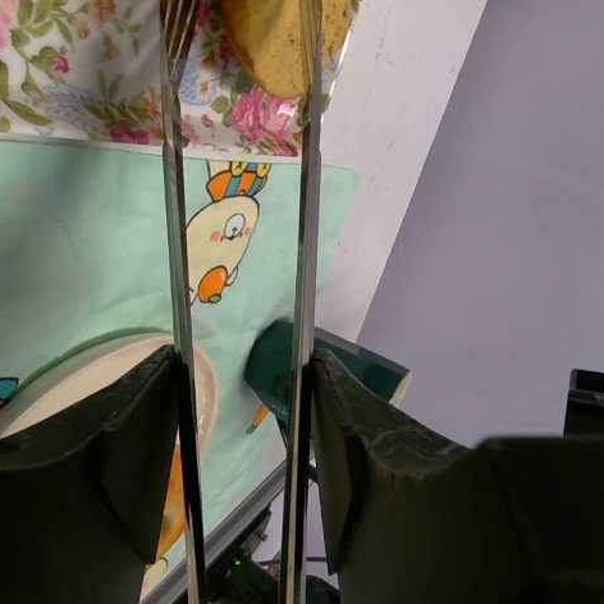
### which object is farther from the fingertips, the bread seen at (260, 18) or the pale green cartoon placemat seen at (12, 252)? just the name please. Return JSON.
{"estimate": "bread"}

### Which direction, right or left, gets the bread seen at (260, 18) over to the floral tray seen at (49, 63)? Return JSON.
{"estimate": "left"}

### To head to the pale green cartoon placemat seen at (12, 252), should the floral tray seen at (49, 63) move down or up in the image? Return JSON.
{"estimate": "down"}

